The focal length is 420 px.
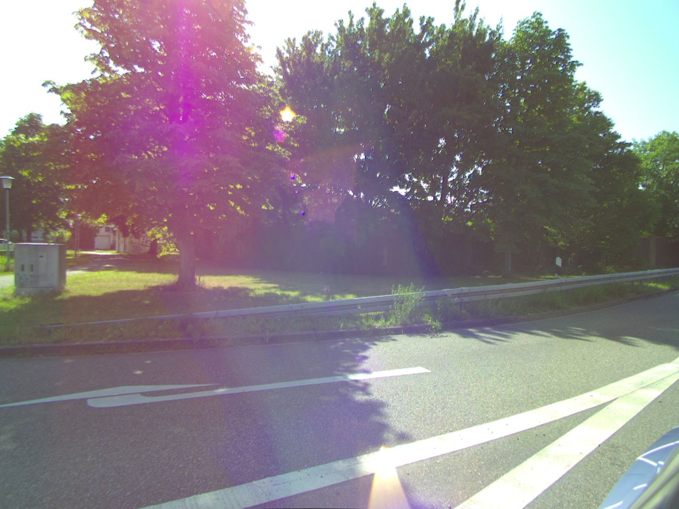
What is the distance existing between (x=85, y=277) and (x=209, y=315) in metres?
9.70

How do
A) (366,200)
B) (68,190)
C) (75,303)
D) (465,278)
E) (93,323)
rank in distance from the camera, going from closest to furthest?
(93,323)
(75,303)
(68,190)
(465,278)
(366,200)

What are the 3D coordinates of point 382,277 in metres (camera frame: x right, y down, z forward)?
(1.79, 0.94, 18.06)

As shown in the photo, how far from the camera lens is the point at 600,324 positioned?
9.39 metres

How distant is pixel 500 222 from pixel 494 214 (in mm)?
647

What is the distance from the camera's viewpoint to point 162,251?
13390mm

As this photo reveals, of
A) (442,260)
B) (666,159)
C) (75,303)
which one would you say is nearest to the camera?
(75,303)

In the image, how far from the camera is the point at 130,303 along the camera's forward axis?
895 centimetres

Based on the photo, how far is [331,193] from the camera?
2335 cm

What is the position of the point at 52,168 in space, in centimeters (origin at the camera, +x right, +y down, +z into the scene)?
(-710, -206, 997)

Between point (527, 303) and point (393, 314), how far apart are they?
403 cm

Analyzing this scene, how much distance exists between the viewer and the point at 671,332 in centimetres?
838

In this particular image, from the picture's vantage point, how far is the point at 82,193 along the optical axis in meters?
10.7

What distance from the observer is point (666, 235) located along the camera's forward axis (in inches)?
1327

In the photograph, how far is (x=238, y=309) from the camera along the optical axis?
8.75 metres

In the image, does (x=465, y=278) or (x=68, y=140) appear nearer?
(x=68, y=140)

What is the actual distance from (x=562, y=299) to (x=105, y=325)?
10.4m

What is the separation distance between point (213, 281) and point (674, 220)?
35.9 m

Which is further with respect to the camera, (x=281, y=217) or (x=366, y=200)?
(x=281, y=217)

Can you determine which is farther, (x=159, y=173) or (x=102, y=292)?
(x=102, y=292)

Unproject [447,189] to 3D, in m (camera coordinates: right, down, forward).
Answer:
(4.99, -2.90, 19.85)

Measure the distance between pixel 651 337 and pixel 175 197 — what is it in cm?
984

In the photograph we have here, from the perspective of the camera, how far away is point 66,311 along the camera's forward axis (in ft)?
26.1
